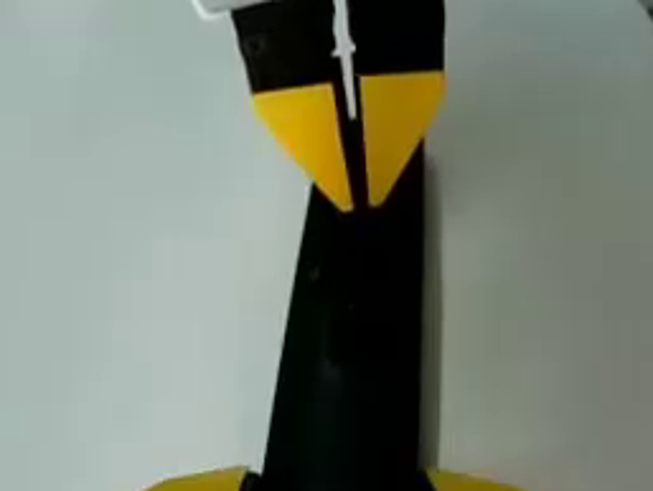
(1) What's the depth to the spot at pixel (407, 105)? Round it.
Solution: 0.13 m
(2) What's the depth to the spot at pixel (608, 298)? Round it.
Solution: 0.15 m
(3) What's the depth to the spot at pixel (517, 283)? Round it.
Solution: 0.15 m
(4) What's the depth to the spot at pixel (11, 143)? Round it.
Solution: 0.24 m
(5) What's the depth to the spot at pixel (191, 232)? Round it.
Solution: 0.18 m
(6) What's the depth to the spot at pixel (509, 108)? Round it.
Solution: 0.20 m
